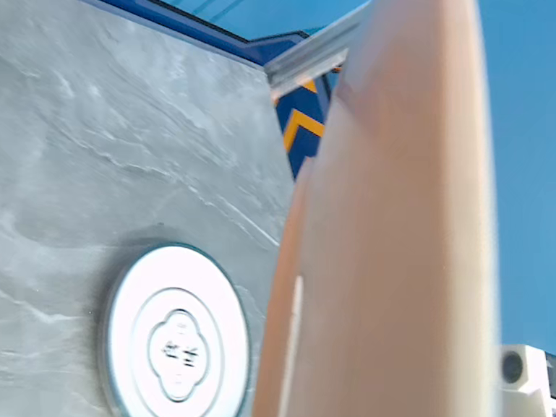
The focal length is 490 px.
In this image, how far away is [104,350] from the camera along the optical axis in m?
0.40

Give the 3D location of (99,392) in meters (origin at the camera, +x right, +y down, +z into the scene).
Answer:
(-0.146, 0.139, 0.399)

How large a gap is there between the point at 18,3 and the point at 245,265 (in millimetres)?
351

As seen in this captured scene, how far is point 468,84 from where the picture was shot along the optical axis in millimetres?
63

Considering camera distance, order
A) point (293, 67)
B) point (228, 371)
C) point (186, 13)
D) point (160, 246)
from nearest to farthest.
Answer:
point (160, 246), point (228, 371), point (186, 13), point (293, 67)

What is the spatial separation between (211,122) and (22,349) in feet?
1.14

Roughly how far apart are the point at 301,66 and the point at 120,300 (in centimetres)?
51.5

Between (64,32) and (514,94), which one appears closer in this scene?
(64,32)

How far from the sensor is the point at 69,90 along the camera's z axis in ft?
1.50

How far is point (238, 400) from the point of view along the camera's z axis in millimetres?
496

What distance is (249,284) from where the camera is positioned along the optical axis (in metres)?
0.60

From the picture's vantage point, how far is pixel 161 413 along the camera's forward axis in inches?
16.78

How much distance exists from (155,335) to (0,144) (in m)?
0.20

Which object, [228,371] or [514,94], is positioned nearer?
[228,371]

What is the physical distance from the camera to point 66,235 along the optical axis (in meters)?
0.41

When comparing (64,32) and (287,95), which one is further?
(287,95)

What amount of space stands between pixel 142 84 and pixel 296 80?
1.109 feet

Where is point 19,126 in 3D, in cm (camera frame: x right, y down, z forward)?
(-21.8, -6.5, 40.5)

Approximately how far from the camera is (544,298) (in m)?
0.64

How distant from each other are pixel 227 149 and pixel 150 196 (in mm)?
160

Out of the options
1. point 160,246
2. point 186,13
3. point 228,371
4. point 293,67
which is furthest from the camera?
point 293,67

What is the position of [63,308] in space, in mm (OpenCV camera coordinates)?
(-173, 75, 393)

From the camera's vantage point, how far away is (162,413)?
1.404ft
